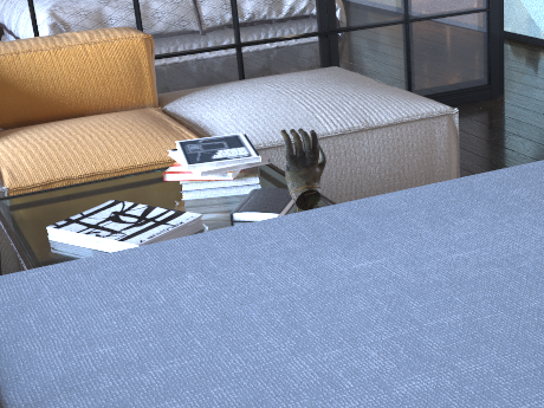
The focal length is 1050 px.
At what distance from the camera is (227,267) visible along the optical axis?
1.09 m

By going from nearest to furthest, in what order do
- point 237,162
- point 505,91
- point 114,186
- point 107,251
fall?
point 107,251 < point 237,162 < point 114,186 < point 505,91

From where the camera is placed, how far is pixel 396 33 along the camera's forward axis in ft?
16.6

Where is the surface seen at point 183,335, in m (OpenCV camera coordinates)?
(-0.08, 0.12, 0.94)

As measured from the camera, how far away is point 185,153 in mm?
2859

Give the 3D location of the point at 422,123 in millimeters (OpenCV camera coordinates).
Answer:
(530, -282, 3700)

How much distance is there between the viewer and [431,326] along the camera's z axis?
2.98 feet

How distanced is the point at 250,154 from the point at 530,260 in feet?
5.89

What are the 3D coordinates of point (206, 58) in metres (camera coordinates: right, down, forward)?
(-0.28, -0.63, 4.74)

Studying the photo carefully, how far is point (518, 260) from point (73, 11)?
3.71 meters

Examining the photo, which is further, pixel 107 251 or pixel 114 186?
pixel 114 186

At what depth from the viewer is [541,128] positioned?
4709mm

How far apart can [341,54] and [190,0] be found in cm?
76

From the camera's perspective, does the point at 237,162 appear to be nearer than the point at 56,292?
No

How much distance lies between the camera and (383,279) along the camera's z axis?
3.35 feet

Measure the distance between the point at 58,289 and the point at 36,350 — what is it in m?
0.14

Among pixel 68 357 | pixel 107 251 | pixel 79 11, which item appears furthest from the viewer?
pixel 79 11

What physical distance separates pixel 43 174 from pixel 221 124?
70cm

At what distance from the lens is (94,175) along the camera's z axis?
10.8 feet

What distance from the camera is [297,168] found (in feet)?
8.12

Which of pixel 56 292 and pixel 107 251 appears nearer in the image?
pixel 56 292

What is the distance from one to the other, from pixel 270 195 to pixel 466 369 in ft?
6.07

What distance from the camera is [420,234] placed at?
44.5 inches
